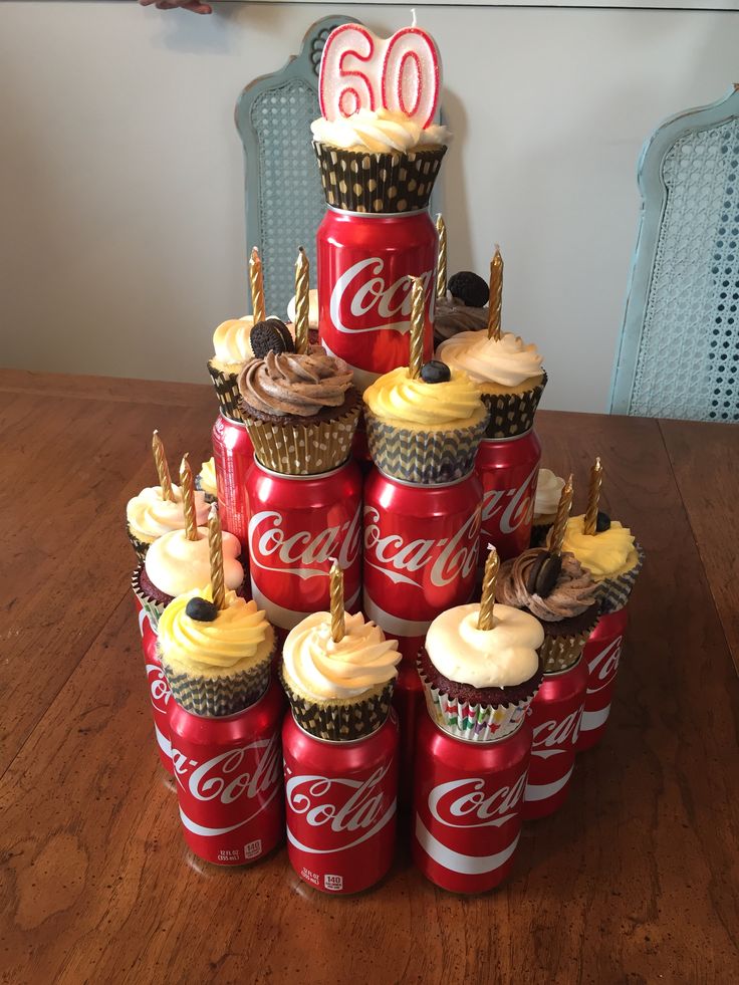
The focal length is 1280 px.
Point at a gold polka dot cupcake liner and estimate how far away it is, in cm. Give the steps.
Pixel: (379, 178)
Opposite edges: (320, 178), (435, 179)
Apparent span = sqrt((435 - 320)^2 + (179 - 178)^2) = 115 px
Real span ≈ 6.3 cm
Distance = focal length * real span / apparent span = 1280 * 6.3 / 115 = 70.1 cm
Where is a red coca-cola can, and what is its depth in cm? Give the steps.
Pixel: (419, 553)
Opposite edges: (405, 658), (431, 487)
Apparent span = sqrt((431 - 405)^2 + (658 - 487)^2) = 173 px
Real span ≈ 9.8 cm
Distance = focal length * real span / apparent span = 1280 * 9.8 / 173 = 72.5 cm
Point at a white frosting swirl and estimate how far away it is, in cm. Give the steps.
Pixel: (378, 132)
Opposite edges: (310, 129), (451, 135)
Apparent span = sqrt((451 - 310)^2 + (135 - 129)^2) = 141 px
Real span ≈ 7.6 cm
Distance = focal length * real span / apparent span = 1280 * 7.6 / 141 = 69.0 cm
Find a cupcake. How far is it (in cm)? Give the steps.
Pixel: (481, 671)
Opposite edges: (461, 738), (499, 605)
Apparent span = sqrt((499 - 461)^2 + (738 - 605)^2) = 138 px
Real span ≈ 7.5 cm
Distance = focal length * real span / apparent span = 1280 * 7.5 / 138 = 69.6 cm
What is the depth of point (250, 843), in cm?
74.5
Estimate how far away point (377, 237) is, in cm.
70.6
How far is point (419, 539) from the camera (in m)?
0.712
